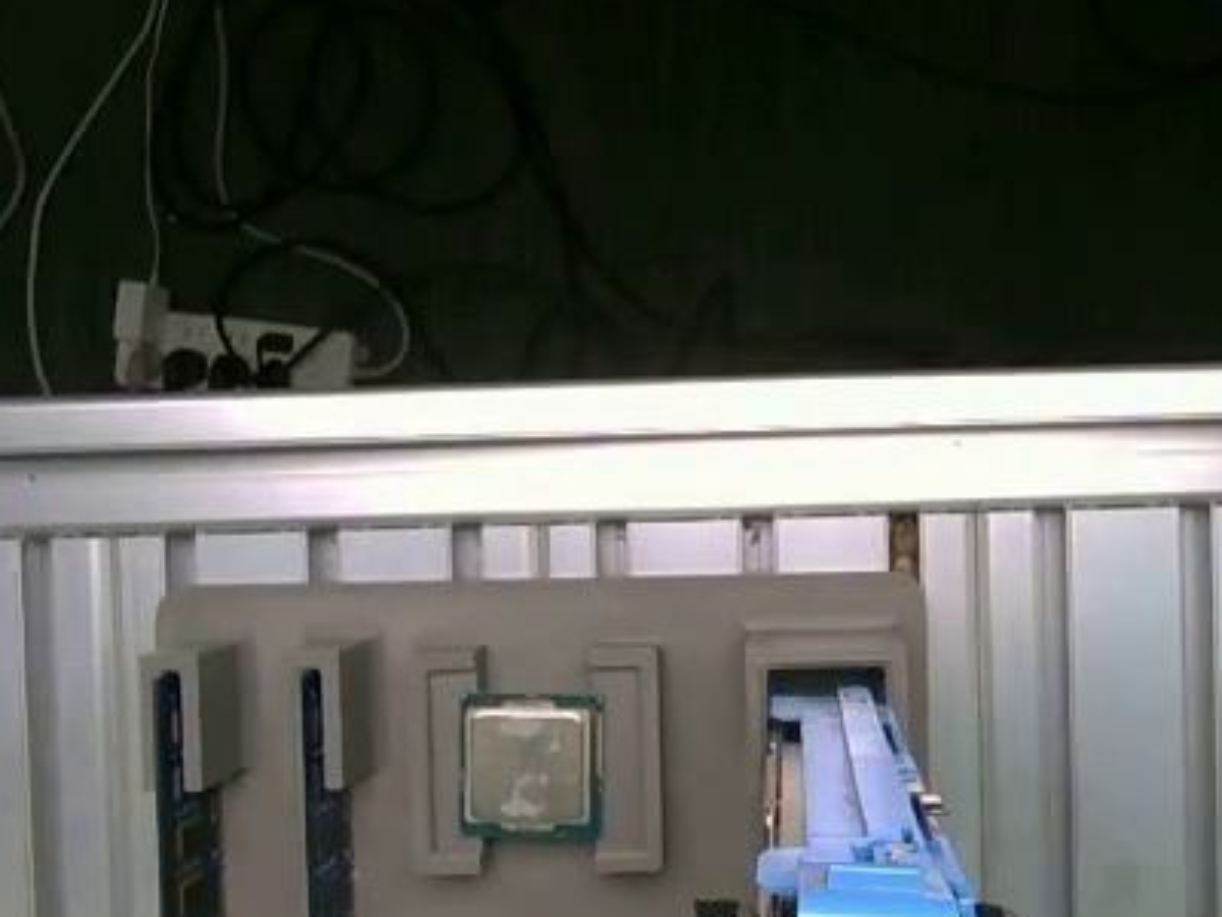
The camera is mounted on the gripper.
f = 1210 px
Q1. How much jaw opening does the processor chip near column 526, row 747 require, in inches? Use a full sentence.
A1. The processor chip near column 526, row 747 is approximately 1.3 in in width.

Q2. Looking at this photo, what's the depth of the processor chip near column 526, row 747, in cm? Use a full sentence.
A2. Looking through the camera, the processor chip near column 526, row 747 is about 31.0 cm away.

